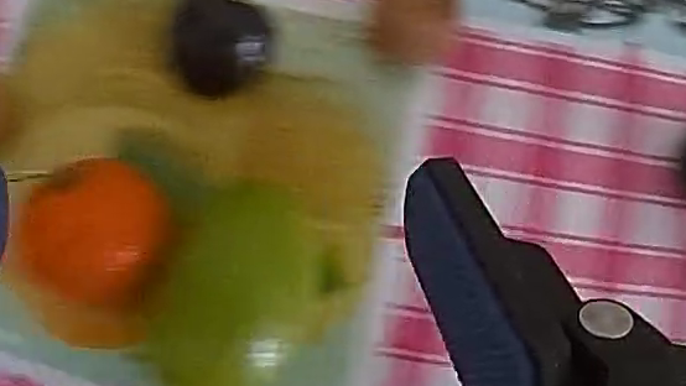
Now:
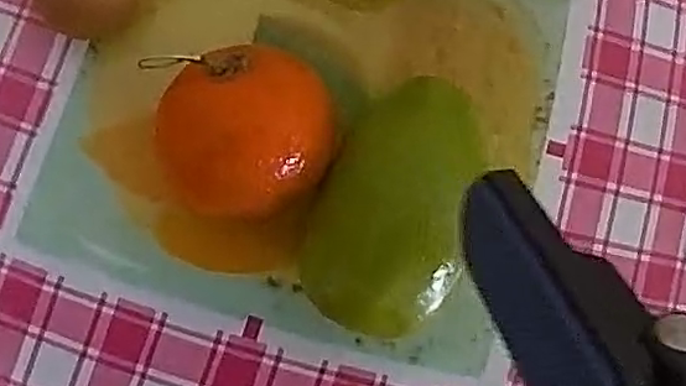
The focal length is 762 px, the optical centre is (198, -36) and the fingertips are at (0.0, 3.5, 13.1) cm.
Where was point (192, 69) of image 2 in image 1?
[46, 181]
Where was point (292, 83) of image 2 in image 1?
[126, 189]
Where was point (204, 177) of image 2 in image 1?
[63, 269]
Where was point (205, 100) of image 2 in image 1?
[56, 206]
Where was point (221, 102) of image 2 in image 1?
[67, 207]
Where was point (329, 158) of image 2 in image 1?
[170, 252]
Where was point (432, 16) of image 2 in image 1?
[270, 119]
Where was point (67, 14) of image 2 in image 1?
out of view
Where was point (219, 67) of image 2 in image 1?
[63, 180]
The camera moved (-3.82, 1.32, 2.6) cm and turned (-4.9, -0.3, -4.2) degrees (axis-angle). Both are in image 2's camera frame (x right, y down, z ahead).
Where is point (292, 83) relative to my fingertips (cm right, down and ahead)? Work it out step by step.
Same point in image 1: (126, 189)
Lens distortion: small
With the camera's turn undone = (126, 189) rotated by (4.9, 0.3, 4.2) degrees = (118, 114)
Disparity in x = 118 - 292 = -174 px
Pixels from centre = 118 - 198 = -80 px
Depth = (focal length * move right - pixels from centre * move ahead) / disparity = (762 * (-3.82) - (-80) * 2.6) / (-174) = (-2910.84 - (-208)) / (-174) = -2702.84 / (-174) = 15.5 cm
Right of the camera = (x - centre x) * depth / focal length = (292 - 198) * 15.5 / 762 = 1.9 cm
Down from the camera = (y - centre y) * depth / focal length = (83 - (-36)) * 15.5 / 762 = 2.4 cm
From the fingertips = (right, down, depth) - fingertips = (1.9, 2.4, 15.5) - (0.0, 3.5, 13.1) = (1.9, -1.1, 2.4) cm
Would the fingertips close on that exact spot? no
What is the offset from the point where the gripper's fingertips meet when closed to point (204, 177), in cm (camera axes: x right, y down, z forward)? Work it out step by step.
Same point in image 1: (63, 269)
Lens distortion: too large to triangulate
Depth by eye: about 14.2 cm
Right of the camera = (x - centre x) * depth / focal length = (204 - 198) * 14.2 / 762 = 0.1 cm
Down from the camera = (y - centre y) * depth / focal length = (177 - (-36)) * 14.2 / 762 = 4.0 cm
From the fingertips = (right, down, depth) - fingertips = (0.1, 4.0, 14.2) - (0.0, 3.5, 13.1) = (0.1, 0.5, 1.1) cm
Would the fingertips close on that exact spot? maybe
